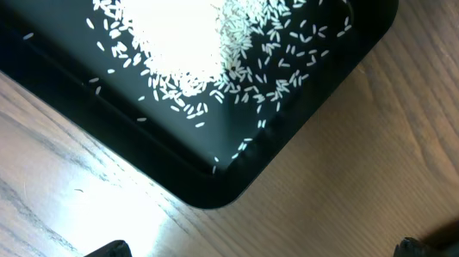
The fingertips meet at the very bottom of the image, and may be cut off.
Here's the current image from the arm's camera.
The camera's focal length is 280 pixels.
How much does the wrist need to advance for the fingertips to be even with the shallow black tray at pixel 33,60 in metres? Tell me briefly.
Answer:
0.109 meters along the approach axis.
What's the lateral misalignment of the shallow black tray at pixel 33,60 relative to the jaws in metres? Tell me briefly.
Answer:
Close to 0.143 meters to the left.
